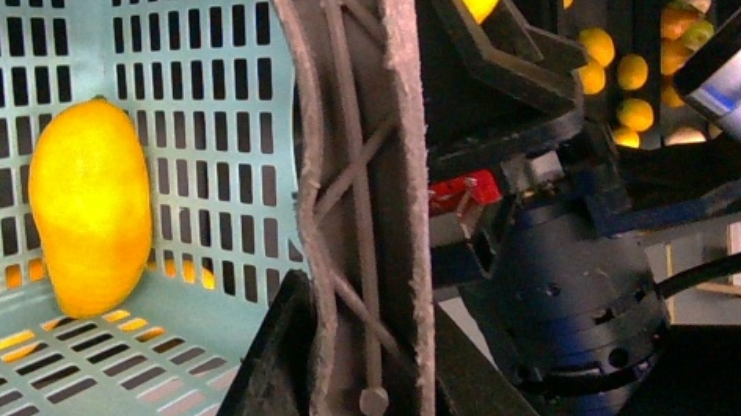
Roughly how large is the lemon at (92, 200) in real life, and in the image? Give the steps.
Real span ≈ 10.9 cm
Opposite edges: (69, 107), (119, 305)
Apparent span = sqrt((119 - 69)^2 + (305 - 107)^2) = 204 px
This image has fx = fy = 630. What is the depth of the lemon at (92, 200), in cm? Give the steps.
Distance = focal length * real span / apparent span = 630 * 10.9 / 204 = 33.7 cm
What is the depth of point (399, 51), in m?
0.07
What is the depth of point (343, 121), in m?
0.07
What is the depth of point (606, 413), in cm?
18.4
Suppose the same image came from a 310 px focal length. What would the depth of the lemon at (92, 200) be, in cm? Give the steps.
Distance = focal length * real span / apparent span = 310 * 10.9 / 204 = 16.6 cm
